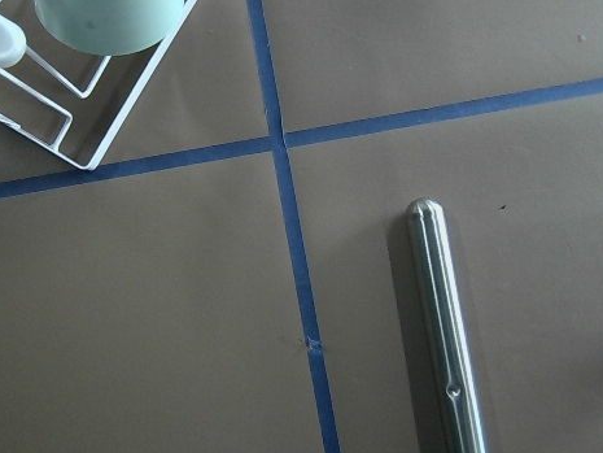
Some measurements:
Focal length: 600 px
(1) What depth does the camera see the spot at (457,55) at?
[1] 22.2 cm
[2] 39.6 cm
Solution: [2]
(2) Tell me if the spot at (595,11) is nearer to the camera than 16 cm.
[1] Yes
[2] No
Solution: [2]
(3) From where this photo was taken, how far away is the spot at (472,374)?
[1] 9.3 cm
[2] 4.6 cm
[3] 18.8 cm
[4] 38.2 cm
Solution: [4]
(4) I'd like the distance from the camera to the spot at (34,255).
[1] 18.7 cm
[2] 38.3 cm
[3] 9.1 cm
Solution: [2]
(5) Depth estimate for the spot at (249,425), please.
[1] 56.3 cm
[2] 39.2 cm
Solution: [2]
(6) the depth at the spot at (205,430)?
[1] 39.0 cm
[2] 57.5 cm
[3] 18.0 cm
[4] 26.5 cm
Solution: [1]
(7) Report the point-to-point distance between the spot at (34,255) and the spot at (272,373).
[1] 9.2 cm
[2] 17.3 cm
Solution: [2]
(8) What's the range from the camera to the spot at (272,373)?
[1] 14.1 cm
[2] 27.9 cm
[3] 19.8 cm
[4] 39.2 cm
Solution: [4]
